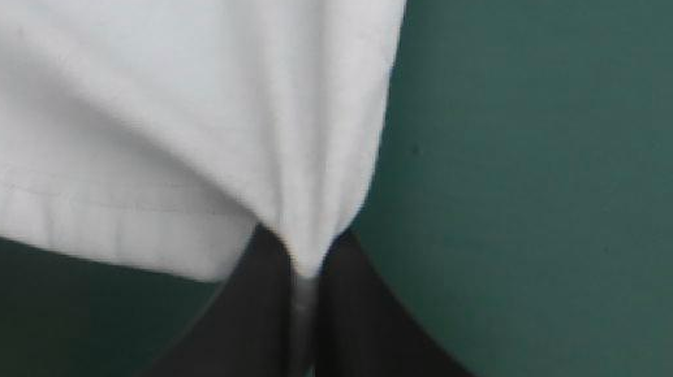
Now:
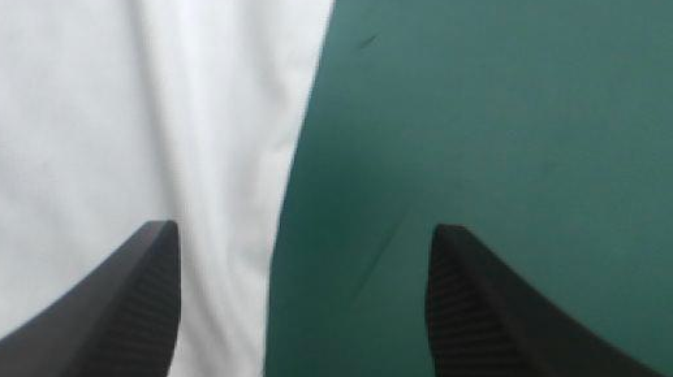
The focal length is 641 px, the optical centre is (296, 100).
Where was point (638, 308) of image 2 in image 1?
out of view
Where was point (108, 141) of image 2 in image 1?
out of view
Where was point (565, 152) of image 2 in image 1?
out of view
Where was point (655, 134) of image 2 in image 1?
out of view
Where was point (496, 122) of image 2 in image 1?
out of view
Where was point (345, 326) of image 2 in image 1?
out of view
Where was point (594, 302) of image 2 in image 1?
out of view
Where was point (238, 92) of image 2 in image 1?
out of view
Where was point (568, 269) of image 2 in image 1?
out of view
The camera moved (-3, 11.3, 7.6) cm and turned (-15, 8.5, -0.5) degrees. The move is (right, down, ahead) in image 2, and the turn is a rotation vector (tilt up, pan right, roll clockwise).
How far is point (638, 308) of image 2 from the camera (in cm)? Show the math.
Same point in image 1: out of view, so can't triangulate
Depth ≈ 25.2 cm
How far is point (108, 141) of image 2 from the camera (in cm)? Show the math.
Same point in image 1: out of view, so can't triangulate
Depth ≈ 25.2 cm
